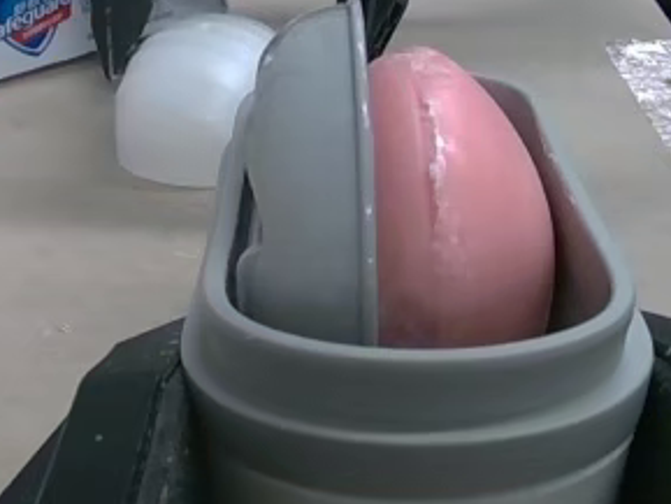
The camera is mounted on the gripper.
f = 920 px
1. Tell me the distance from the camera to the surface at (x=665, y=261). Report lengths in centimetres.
23.5 cm
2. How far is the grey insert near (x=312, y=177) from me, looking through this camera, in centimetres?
7.7 cm
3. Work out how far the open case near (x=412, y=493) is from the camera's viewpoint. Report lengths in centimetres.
6.8 cm
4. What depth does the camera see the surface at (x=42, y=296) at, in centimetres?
21.4 cm
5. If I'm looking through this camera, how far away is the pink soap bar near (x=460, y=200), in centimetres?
7.8 cm
